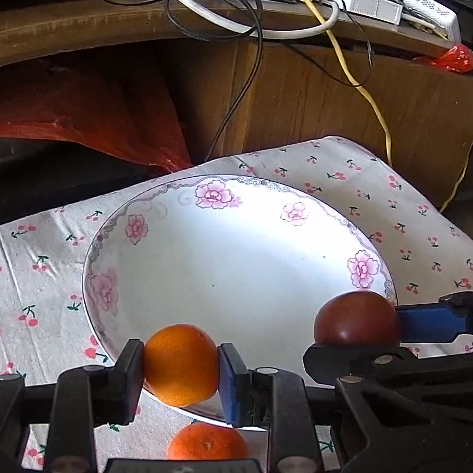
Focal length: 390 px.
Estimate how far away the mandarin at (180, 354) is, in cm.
14.7
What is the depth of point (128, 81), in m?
0.439
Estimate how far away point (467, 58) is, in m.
0.325
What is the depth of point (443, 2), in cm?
44.8
